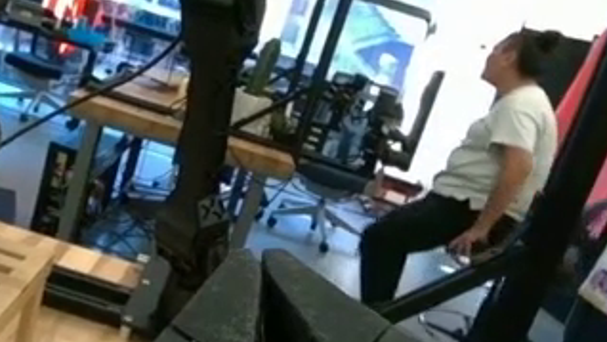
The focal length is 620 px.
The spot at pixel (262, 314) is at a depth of 8.3 cm.
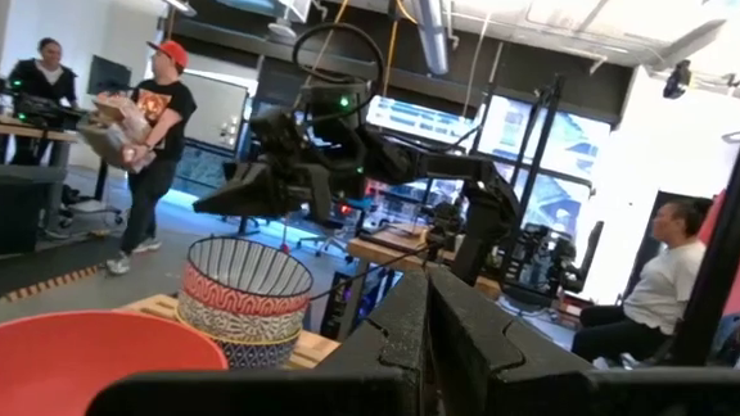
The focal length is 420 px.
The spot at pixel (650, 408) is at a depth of 3.4 cm.
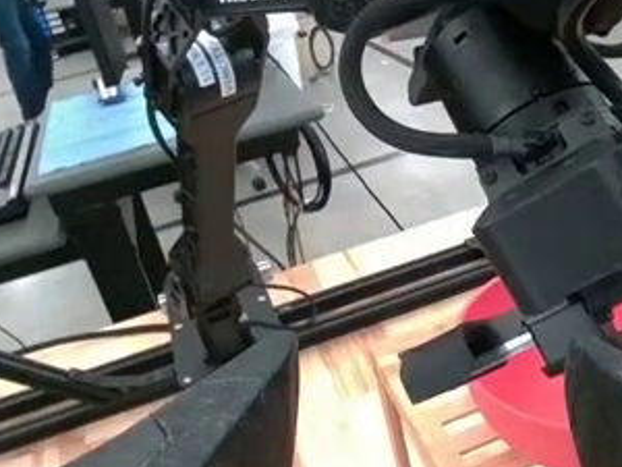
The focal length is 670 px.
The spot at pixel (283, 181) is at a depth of 162.6 cm.
